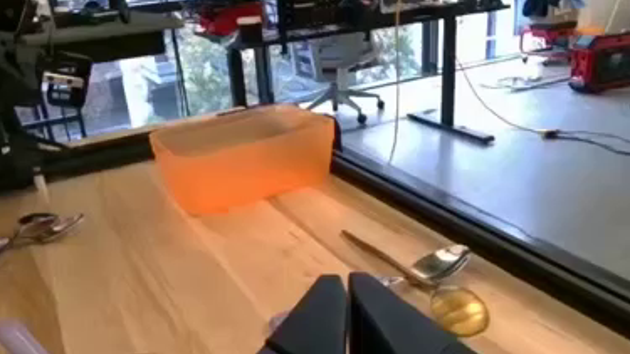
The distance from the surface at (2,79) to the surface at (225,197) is 23 cm.
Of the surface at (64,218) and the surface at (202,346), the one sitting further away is the surface at (64,218).
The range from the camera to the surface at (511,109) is 379 cm.
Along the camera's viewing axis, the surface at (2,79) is 47 cm out.
